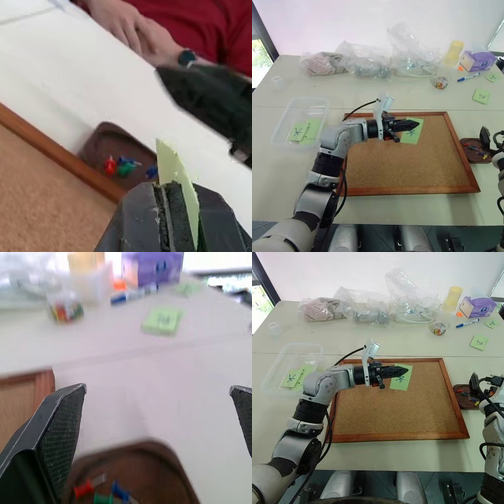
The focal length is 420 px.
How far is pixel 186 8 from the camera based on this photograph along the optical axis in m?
1.00

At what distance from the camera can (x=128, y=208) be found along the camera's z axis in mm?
75

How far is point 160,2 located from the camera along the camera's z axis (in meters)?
1.00

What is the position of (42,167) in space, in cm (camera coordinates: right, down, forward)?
(-5.6, 2.8, 27.7)

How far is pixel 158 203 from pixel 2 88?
0.28m

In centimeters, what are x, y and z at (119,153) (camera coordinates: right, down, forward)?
(-0.5, 2.3, 34.7)

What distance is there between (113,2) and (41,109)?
1.952 ft

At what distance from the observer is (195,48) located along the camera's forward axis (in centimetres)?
98.0

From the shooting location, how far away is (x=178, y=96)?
31.5 centimetres

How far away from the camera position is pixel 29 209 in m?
0.24

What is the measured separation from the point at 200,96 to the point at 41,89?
147 mm

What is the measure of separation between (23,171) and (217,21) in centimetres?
84.1

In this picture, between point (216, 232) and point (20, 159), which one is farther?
point (20, 159)

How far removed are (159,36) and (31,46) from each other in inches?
19.08

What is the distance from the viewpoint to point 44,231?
23.0 centimetres

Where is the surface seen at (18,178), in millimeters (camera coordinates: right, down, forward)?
(-66, 32, 253)

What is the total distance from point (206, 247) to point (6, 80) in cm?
30.9

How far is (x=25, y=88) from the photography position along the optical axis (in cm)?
35.7

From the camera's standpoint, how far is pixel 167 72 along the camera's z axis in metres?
0.32
